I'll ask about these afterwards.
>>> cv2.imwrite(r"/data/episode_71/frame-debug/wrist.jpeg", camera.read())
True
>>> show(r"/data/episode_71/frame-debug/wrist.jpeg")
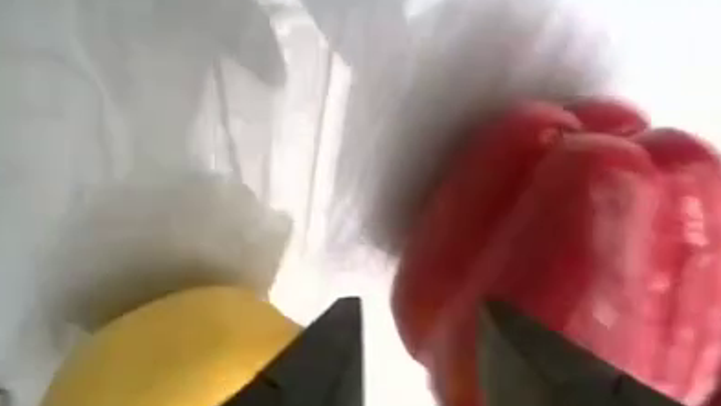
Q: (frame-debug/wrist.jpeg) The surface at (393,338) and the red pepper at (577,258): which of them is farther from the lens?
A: the surface at (393,338)
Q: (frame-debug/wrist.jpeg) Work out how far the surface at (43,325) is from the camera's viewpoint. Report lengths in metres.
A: 0.163 meters
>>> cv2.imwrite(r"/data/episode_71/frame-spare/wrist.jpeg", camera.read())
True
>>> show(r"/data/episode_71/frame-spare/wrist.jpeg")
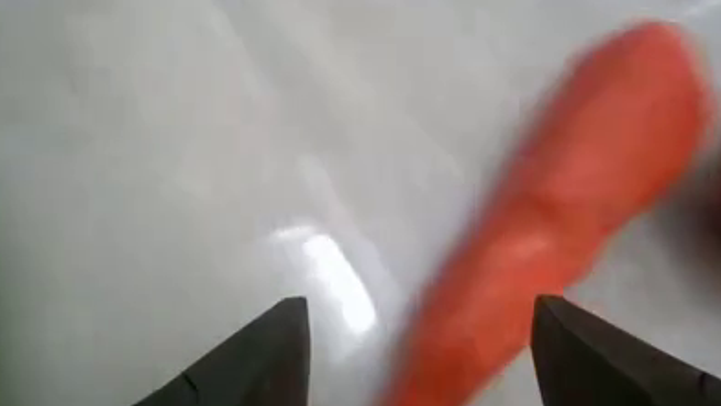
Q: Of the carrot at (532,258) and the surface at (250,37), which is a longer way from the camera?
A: the surface at (250,37)
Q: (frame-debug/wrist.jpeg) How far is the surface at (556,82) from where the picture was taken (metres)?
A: 0.153 meters
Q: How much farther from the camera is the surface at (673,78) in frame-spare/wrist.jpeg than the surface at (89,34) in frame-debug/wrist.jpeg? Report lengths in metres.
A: 0.052 meters
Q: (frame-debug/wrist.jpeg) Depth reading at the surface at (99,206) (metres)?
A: 0.141 meters
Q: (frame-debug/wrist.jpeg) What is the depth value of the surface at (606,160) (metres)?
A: 0.124 meters
